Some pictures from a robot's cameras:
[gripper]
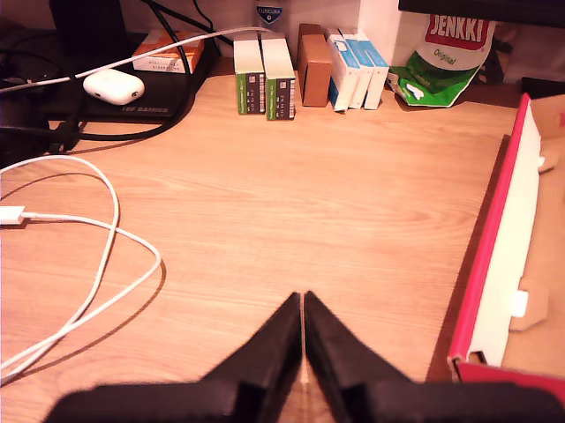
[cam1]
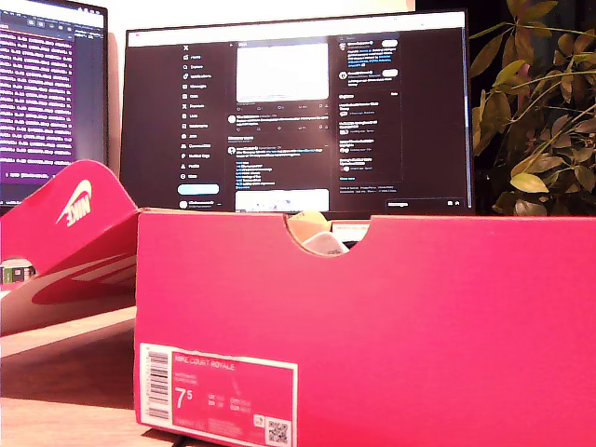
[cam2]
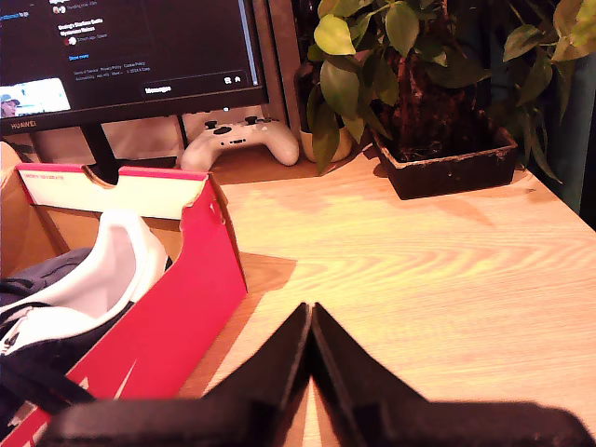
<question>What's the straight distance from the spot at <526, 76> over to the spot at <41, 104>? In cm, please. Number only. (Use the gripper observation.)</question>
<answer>61.9</answer>
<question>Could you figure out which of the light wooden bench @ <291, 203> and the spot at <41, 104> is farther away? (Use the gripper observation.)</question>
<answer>spot at <41, 104></answer>
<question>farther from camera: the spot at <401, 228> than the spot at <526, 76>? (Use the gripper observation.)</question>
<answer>No</answer>
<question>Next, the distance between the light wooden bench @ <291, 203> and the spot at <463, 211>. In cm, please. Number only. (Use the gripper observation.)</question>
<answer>14.8</answer>
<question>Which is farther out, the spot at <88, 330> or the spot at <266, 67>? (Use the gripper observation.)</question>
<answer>spot at <266, 67></answer>
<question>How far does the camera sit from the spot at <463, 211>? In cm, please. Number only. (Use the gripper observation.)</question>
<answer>34.3</answer>
